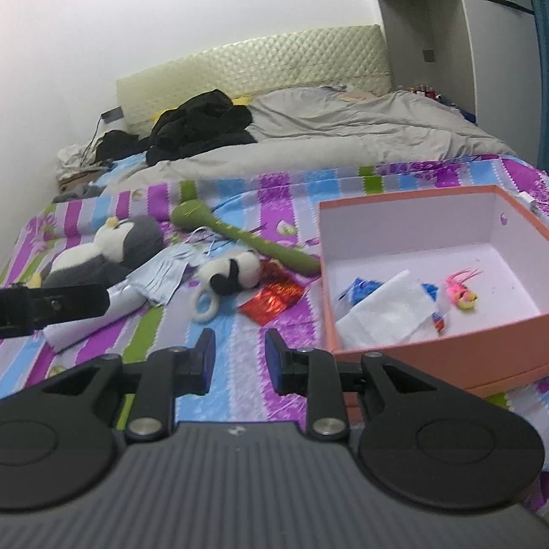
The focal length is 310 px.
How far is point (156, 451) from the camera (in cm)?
4.9
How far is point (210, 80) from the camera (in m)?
1.761
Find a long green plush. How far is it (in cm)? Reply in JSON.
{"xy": [191, 214], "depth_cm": 74.0}
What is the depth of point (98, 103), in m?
1.897
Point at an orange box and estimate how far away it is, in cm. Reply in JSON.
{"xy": [476, 342], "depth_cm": 20.3}
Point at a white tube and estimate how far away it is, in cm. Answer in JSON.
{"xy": [126, 300], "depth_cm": 53.5}
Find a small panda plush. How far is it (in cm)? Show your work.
Location: (232, 273)
Opposite edges: (192, 302), (255, 255)
Apparent span = √((255 - 192)² + (302 - 255)²) = 79 px
Real span ≈ 12.9 cm
Depth = focal length × real span / apparent span = 310 × 12.9 / 79 = 50.6 cm
